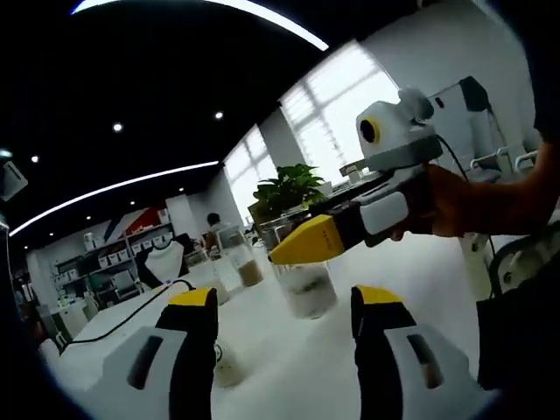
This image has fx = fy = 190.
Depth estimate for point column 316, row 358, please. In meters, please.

0.117m

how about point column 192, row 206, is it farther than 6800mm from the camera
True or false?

false

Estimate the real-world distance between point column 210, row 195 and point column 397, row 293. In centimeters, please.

557.7cm

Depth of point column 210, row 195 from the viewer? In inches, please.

203.8in

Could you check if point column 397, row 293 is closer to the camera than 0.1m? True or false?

false

